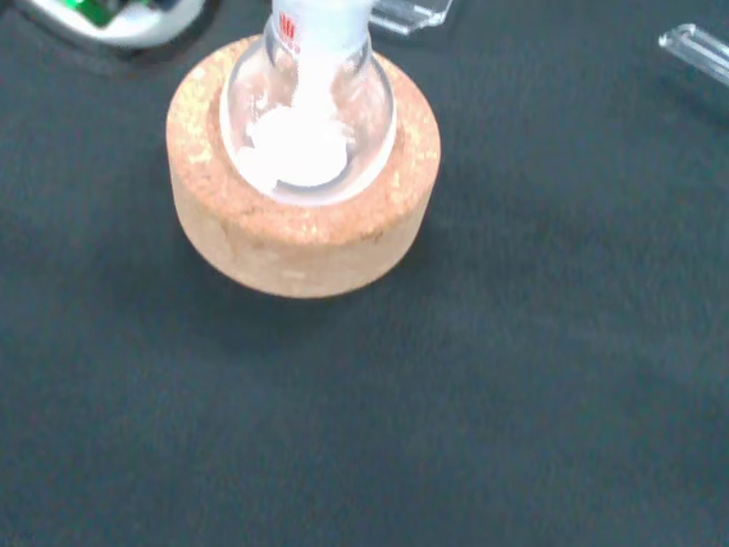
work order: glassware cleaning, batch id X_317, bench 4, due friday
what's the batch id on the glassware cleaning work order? the batch id is X_317.
I want the one farther from the camera, the spot at pixel (534, 254) or the flask seen at (305, 113). the spot at pixel (534, 254)
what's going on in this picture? a clear glass flask with something white inside sits in a round cork ring on a dark surface, with a few other items partly visible along the top.
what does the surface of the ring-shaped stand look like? speckled, like cork
